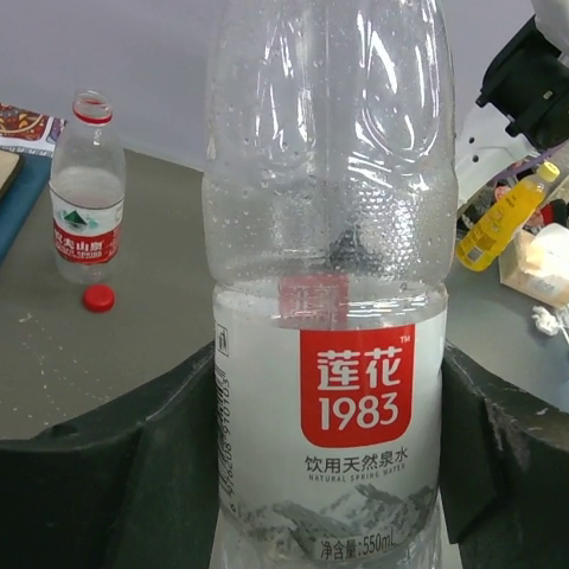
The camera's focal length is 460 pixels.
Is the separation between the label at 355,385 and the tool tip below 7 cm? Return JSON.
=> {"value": true}
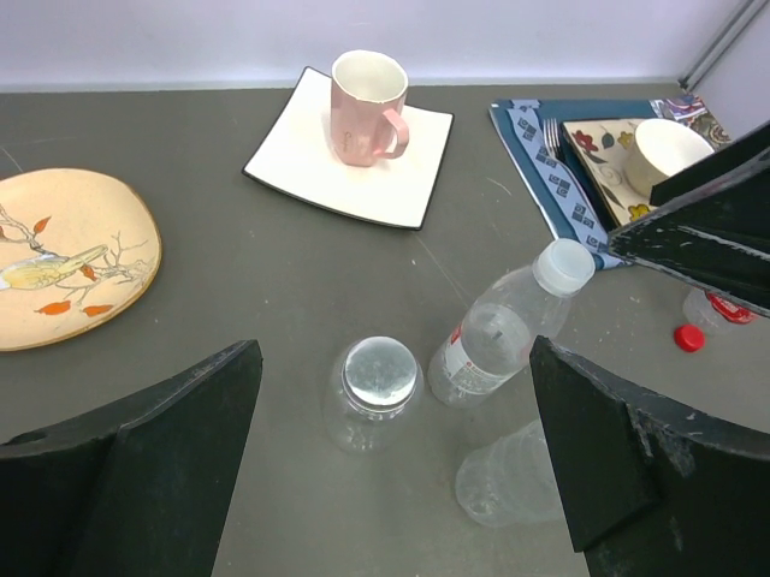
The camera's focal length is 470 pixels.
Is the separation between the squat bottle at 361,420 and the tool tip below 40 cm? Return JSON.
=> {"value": true}
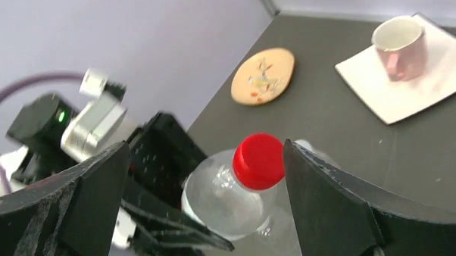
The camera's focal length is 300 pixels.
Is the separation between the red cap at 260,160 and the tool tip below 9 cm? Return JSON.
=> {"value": true}
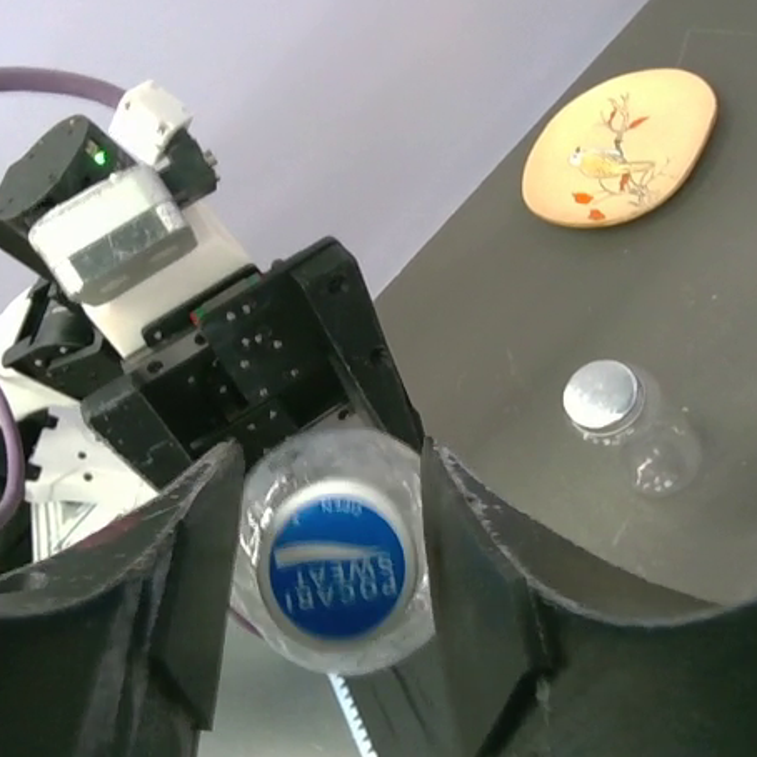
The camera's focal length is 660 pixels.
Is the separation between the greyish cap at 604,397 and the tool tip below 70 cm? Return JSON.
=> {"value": true}
